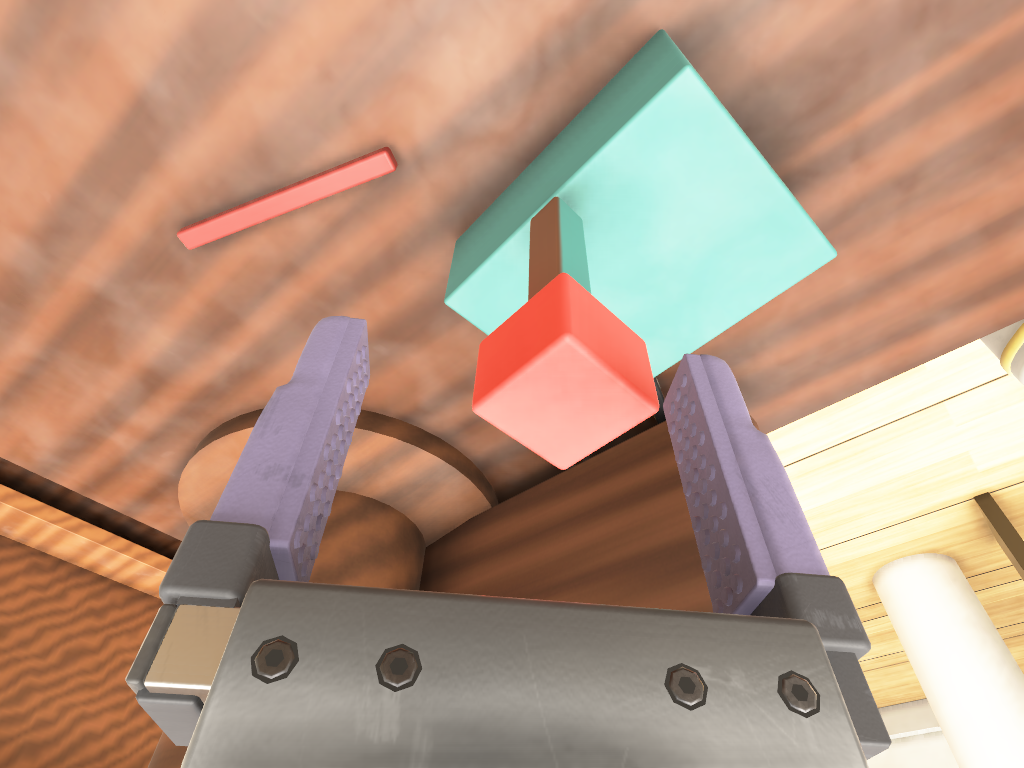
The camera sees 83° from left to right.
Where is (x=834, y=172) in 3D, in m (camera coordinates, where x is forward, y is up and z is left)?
(0.285, 0.105, -0.160)

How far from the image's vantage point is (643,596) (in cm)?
31.1

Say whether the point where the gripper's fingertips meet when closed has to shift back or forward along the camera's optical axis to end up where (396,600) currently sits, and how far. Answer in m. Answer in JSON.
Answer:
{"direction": "back", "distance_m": 0.064}

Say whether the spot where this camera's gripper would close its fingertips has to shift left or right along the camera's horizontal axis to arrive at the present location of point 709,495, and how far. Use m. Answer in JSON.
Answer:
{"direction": "right", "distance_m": 0.033}

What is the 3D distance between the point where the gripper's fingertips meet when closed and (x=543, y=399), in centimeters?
2.0

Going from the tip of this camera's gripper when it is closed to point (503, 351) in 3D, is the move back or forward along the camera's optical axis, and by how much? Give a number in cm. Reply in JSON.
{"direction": "forward", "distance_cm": 2.5}

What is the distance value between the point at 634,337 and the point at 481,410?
0.162 ft

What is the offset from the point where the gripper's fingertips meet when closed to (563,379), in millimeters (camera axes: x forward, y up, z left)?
(12, -3, -10)

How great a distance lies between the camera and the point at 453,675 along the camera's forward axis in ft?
0.202

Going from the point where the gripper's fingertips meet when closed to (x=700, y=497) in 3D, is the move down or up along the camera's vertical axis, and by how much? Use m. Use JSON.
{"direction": "down", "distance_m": 0.026}

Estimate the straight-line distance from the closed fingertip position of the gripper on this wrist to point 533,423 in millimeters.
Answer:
28

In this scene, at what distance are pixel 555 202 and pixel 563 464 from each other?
108 millimetres

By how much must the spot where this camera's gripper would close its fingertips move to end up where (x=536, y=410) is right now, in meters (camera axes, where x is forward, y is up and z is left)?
(0.020, -0.011, -0.004)

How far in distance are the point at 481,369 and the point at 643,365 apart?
45 millimetres

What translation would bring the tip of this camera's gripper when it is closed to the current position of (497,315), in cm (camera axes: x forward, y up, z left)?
(14.6, 2.8, 1.0)

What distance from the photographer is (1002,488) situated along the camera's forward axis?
1.655m

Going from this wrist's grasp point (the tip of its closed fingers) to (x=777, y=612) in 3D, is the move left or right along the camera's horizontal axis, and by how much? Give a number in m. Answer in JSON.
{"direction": "right", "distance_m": 0.037}

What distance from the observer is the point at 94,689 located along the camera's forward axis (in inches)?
42.16

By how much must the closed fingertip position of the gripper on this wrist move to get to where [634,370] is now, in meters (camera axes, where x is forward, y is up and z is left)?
(0.020, -0.001, -0.029)

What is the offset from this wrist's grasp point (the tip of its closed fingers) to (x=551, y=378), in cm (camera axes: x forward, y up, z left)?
(1.2, -0.3, -0.7)
